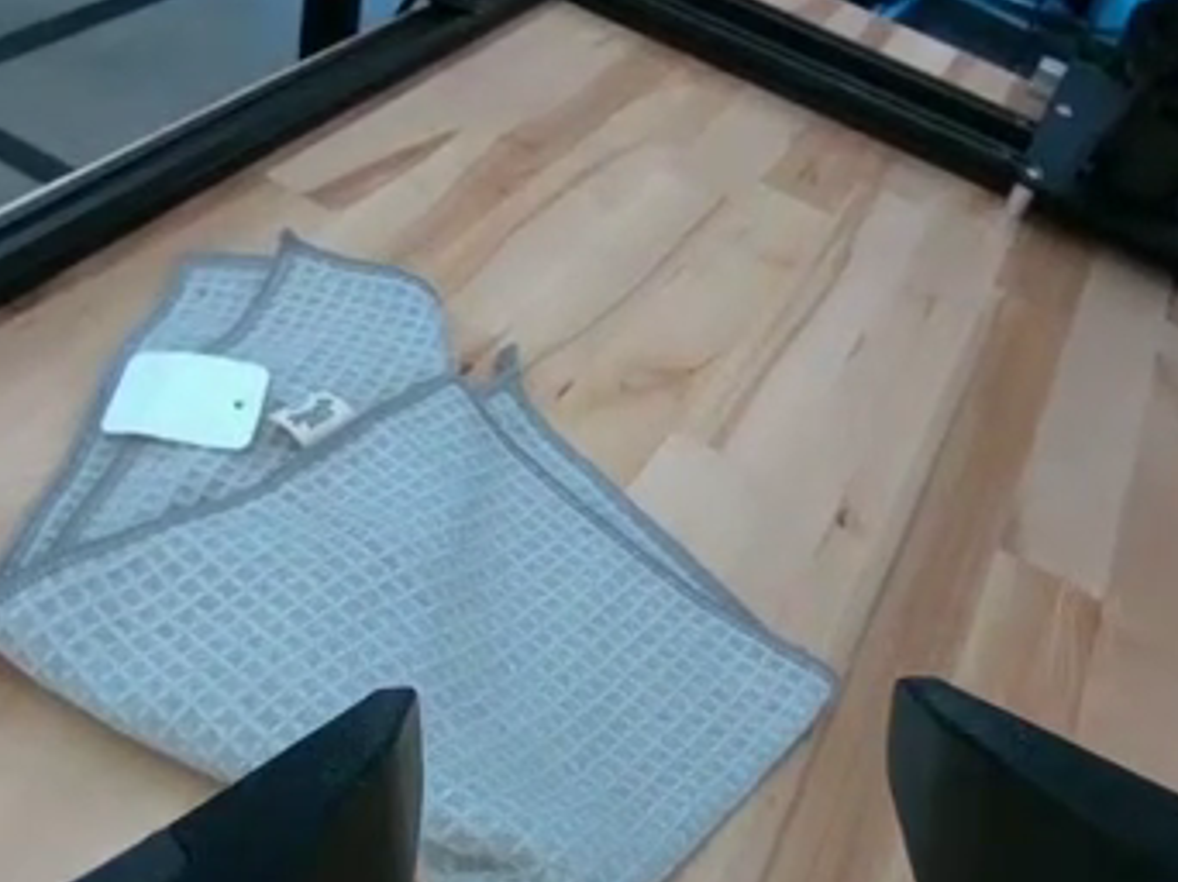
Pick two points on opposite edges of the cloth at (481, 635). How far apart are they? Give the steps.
True span: about 21.2 cm
Edges: (169, 445), (742, 795)
Span in pixels = sqrt((742 - 169)^2 + (795 - 445)^2) = 671 px
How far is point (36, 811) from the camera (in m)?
0.284
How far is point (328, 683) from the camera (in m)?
0.298
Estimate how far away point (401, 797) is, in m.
0.094
